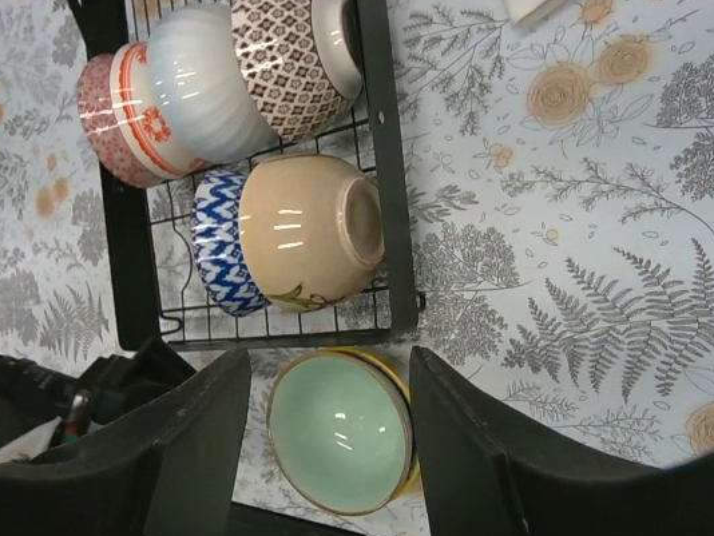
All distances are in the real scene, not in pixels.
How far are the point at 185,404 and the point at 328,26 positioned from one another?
0.297m

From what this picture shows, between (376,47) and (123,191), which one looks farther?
(123,191)

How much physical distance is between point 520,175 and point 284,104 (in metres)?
0.169

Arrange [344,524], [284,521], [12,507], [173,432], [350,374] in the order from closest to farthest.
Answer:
[12,507]
[173,432]
[350,374]
[344,524]
[284,521]

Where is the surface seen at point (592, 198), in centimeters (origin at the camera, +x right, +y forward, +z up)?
(15.5, 35.2, 4.5)

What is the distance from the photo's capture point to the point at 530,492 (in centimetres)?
5.8

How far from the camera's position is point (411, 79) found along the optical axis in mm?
409

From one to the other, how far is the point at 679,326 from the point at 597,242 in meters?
0.071

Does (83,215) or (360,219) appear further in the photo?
(83,215)

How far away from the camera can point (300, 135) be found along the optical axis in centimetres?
37.8

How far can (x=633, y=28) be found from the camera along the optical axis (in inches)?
13.26

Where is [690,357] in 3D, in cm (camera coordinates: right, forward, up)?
(20.6, 33.0, -5.6)

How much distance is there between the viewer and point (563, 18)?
35.5 cm

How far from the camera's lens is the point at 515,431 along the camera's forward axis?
0.282 feet

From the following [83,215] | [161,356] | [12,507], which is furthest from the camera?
[83,215]

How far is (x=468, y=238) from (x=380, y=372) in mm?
118

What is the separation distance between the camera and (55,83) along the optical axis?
2.059 feet

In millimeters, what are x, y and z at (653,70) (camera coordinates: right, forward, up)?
(181, 333, 121)

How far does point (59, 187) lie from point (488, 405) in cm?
67.8

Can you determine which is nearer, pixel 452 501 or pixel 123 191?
pixel 452 501

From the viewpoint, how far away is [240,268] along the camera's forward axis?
36.3 centimetres

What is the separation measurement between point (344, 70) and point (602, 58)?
16.5 cm

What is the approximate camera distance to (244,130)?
0.386m
